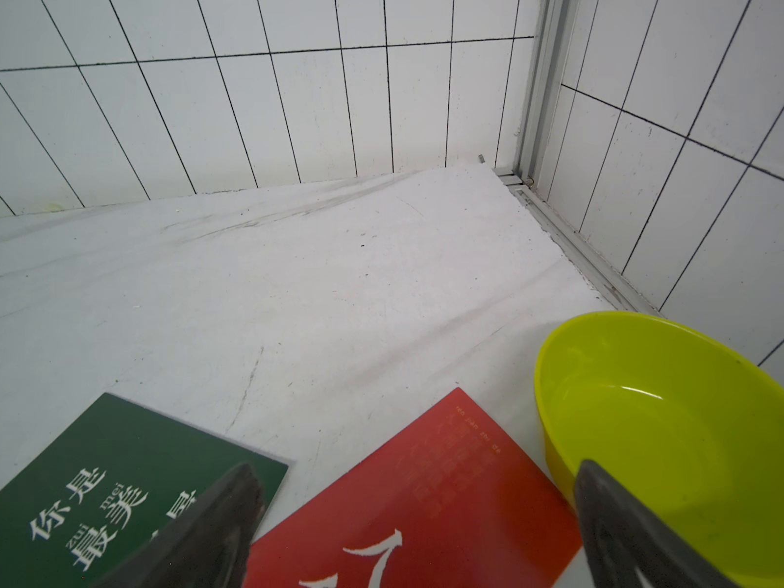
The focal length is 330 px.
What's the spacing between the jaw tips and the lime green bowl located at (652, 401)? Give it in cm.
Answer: 16.7 centimeters in a straight line.
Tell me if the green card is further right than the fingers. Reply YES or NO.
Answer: NO.
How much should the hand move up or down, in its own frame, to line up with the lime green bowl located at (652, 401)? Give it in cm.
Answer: The gripper should go 4.8 centimeters down.
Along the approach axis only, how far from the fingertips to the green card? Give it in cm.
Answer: Estimated 5.6 centimeters.
